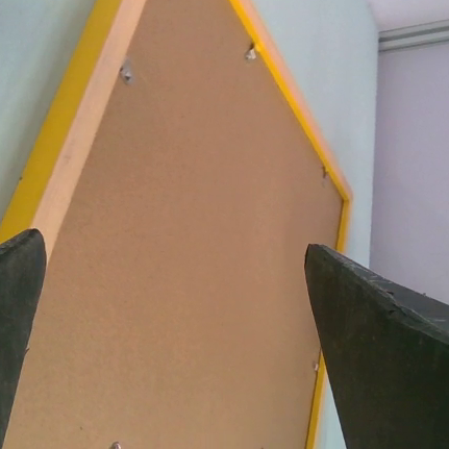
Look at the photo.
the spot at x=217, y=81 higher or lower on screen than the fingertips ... higher
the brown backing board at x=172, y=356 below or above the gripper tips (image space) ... below
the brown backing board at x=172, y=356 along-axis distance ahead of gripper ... 0.023 m
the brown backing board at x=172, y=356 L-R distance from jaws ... left 0.003 m
